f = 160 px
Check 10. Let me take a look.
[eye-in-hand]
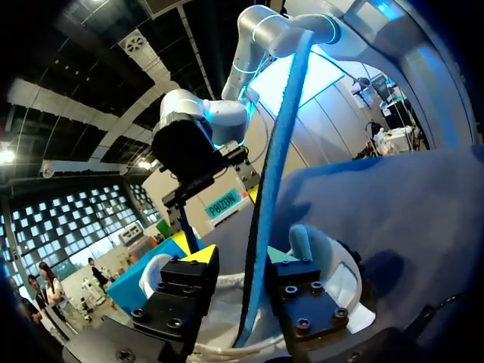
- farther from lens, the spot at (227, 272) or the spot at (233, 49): the spot at (233, 49)
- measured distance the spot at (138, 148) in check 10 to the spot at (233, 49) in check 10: 6.25 metres
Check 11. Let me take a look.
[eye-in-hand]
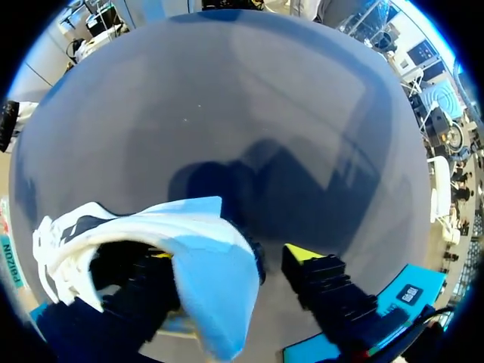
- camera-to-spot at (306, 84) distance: 0.17 metres
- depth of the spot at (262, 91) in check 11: 0.16 metres
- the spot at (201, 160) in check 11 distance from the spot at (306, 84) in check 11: 0.17 metres
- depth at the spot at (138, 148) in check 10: 6.72 metres
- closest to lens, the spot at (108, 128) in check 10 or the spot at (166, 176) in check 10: the spot at (166, 176) in check 10
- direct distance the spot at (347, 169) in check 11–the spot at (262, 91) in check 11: 0.14 metres
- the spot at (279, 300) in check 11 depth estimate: 0.15 metres
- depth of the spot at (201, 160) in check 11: 0.15 metres
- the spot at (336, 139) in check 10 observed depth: 2.08 metres
